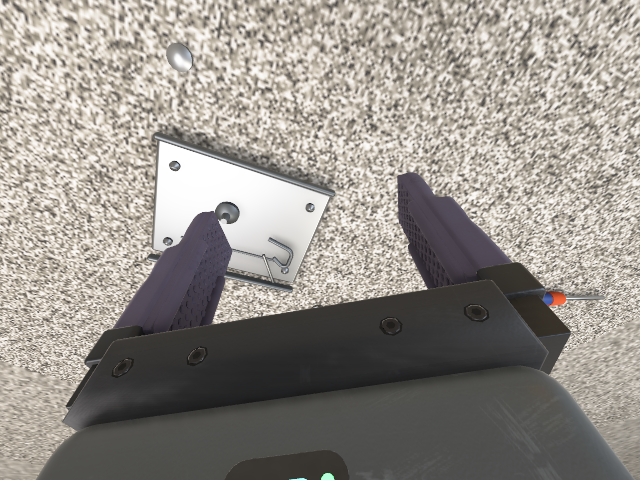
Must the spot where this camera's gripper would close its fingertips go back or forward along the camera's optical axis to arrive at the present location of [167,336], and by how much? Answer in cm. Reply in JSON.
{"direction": "back", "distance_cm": 8.3}

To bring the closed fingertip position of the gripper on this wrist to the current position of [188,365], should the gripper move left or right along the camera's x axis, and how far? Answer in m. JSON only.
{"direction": "left", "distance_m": 0.023}

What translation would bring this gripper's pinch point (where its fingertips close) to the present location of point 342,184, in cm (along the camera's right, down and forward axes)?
(4.4, -8.2, 33.1)

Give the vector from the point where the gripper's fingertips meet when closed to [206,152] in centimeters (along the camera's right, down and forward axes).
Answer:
(-16.0, -11.5, 26.2)

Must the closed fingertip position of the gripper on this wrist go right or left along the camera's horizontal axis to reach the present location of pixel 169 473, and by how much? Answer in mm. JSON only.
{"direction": "left", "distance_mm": 18}

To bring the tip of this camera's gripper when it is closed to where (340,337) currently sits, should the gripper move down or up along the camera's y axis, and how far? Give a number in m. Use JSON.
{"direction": "down", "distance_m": 0.034}

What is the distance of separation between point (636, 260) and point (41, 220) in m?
1.19

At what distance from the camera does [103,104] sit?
39.8 cm

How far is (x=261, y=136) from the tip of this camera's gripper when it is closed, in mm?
325

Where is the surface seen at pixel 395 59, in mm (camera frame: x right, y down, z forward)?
(102, -243, 383)

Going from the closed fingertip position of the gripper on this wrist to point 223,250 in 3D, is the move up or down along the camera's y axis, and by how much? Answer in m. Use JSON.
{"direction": "down", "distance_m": 0.019}

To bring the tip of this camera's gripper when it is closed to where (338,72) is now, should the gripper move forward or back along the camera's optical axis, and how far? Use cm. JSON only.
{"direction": "forward", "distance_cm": 23.5}

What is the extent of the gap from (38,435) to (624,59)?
1.75m

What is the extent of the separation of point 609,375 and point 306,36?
128.6 cm

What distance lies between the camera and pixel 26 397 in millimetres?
823

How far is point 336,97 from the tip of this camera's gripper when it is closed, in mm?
318

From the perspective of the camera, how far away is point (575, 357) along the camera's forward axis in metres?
0.83

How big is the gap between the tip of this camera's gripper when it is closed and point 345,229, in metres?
0.39

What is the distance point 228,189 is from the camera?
18.29 inches

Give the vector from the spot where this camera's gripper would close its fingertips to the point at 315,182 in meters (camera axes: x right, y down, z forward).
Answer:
(-0.002, -0.084, 0.327)
